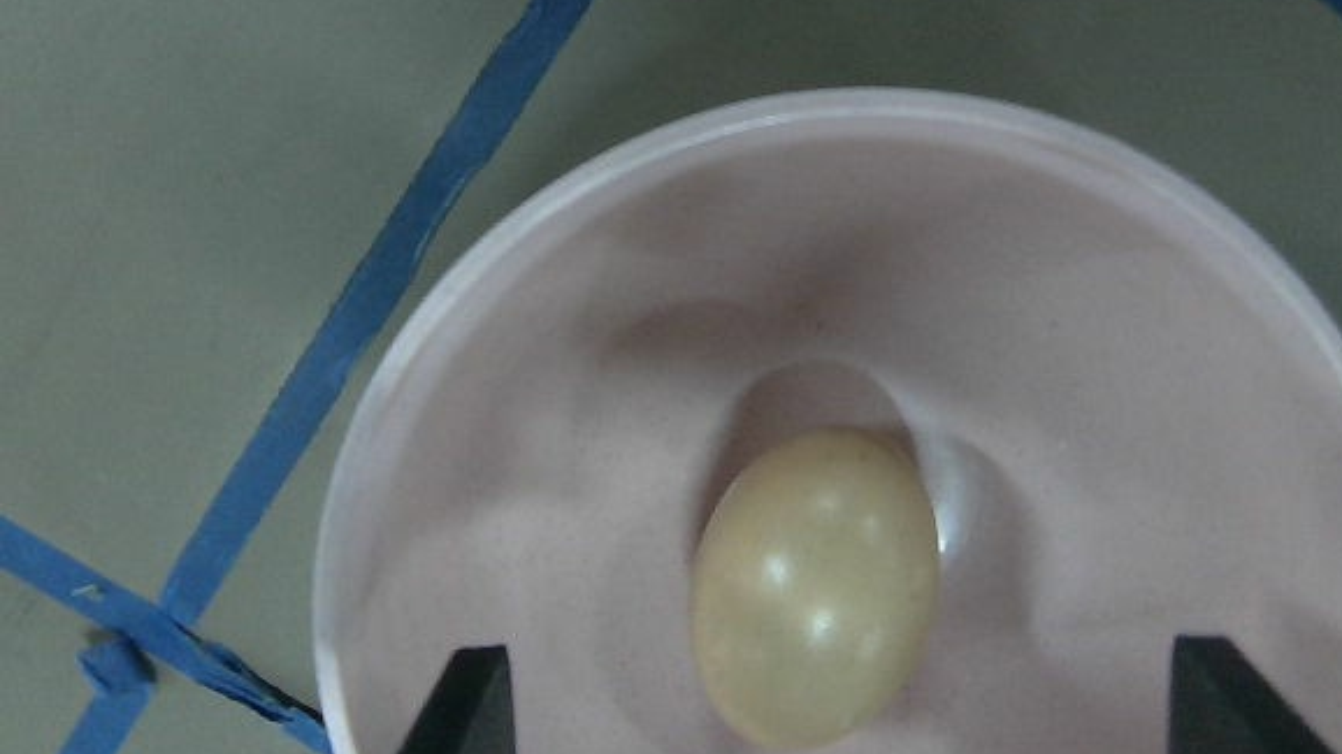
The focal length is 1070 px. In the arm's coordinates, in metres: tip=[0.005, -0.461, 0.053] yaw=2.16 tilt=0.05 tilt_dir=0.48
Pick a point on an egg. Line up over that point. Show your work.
Egg: at (818, 553)
Going straight down, the gripper lands at: (824, 611)
Gap right in the image: about -0.001 m
Gap up in the image: about 0.009 m
Image right, in the arm's axes = (cos(yaw), sin(yaw)) = (cos(2.16), sin(2.16)) = (-0.556, 0.831)
Image up, in the arm's axes = (-sin(yaw), cos(yaw)) = (-0.831, -0.556)
Move = gap right * image right + gap up * image up = -0.001 * (-0.556, 0.831) + 0.009 * (-0.831, -0.556) = (-0.007, -0.006) m
Target = tip + move = (0.005, -0.461) + (-0.007, -0.006) = (-0.002, -0.467) m
Length of the move = sqrt((-0.007)^2 + (-0.006)^2) = 0.009 m
Already lined up (within 0.02 m)? 0.009 < 0.02, so yes
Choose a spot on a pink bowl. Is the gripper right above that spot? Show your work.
Pink bowl: at (1143, 425)
Going straight down, the gripper lands at: (824, 611)
Gap right in the image: about 0.054 m
Gap up in the image: about 0.030 m
Image right, in the arm's axes = (cos(yaw), sin(yaw)) = (cos(2.16), sin(2.16)) = (-0.556, 0.831)
Image up, in the arm's axes = (-sin(yaw), cos(yaw)) = (-0.831, -0.556)
Move = gap right * image right + gap up * image up = 0.054 * (-0.556, 0.831) + 0.030 * (-0.831, -0.556) = (-0.055, 0.028) m
Target = tip + move = (0.005, -0.461) + (-0.055, 0.028) = (-0.050, -0.433) m
Length of the move = sqrt((-0.055)^2 + 0.028^2) = 0.062 m
Lined up (within 0.02 m)? 0.062 >= 0.02, so no
